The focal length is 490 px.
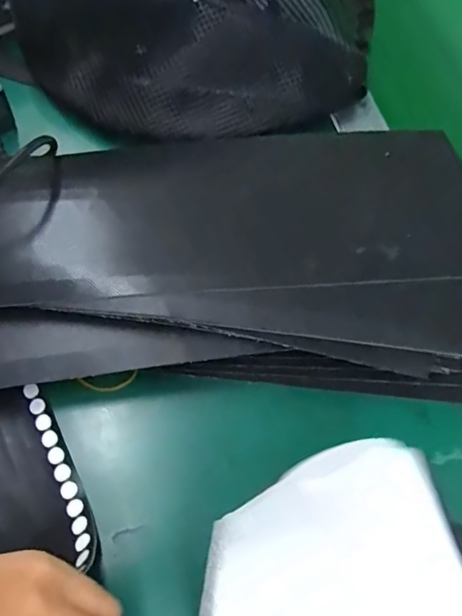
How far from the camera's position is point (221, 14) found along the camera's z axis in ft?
1.208

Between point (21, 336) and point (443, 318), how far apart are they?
0.820ft

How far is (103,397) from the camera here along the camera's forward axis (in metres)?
0.304

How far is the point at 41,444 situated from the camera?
0.274 metres

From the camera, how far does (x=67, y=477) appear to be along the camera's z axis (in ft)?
0.876

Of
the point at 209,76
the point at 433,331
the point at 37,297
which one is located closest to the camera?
the point at 37,297

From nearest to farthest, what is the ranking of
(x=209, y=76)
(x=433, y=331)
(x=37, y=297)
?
(x=37, y=297), (x=433, y=331), (x=209, y=76)

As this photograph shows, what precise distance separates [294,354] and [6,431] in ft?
0.586

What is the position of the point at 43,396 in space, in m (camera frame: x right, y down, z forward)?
(-0.116, 0.056, 0.284)

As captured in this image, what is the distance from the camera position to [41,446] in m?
0.273

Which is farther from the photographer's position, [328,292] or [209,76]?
[209,76]

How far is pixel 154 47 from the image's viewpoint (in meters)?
0.370

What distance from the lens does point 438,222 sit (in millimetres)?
353

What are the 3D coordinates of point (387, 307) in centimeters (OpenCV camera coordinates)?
(9.0, 0.3, 30.5)

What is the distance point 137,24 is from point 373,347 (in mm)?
282

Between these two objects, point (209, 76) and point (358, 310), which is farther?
point (209, 76)

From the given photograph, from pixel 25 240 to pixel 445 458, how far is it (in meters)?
0.288

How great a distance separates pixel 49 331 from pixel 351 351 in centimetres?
17.9

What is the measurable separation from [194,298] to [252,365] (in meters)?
0.055

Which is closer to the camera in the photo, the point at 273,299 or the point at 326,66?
the point at 273,299

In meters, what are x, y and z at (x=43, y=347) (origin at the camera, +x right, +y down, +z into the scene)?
(-0.110, 0.025, 0.274)

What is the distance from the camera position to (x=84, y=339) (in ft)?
0.919

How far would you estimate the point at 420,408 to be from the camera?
319 millimetres
